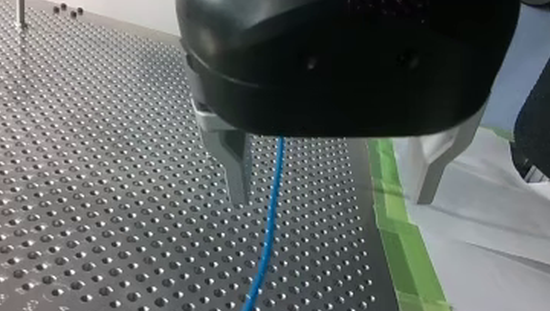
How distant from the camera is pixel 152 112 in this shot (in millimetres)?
597

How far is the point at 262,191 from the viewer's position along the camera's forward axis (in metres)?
0.505

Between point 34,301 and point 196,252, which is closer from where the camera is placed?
point 34,301

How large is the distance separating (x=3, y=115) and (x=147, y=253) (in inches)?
10.07

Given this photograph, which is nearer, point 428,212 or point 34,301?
point 34,301

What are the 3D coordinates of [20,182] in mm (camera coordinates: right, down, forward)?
(-224, 24, 420)

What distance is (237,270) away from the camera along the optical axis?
0.391m

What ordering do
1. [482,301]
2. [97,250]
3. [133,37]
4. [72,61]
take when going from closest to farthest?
[97,250]
[482,301]
[72,61]
[133,37]

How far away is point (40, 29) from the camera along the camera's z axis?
2.452ft

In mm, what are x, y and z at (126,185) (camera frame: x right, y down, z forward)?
(-143, 29, 453)

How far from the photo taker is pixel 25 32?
0.719 metres

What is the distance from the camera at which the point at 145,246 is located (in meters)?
0.386

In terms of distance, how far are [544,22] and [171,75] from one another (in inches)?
39.32

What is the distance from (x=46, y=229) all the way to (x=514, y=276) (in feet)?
1.497

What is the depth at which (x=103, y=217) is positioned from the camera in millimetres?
405

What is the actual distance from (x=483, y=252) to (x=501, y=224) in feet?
0.319

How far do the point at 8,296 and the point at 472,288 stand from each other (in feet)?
1.304

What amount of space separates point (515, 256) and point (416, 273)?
0.535 ft

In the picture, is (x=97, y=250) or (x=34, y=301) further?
(x=97, y=250)

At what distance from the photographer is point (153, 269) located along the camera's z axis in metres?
0.366

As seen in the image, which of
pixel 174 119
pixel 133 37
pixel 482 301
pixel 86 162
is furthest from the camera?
pixel 133 37

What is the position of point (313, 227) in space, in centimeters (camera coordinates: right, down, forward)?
(3.9, 7.3, 46.4)

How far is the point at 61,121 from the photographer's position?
1.726ft
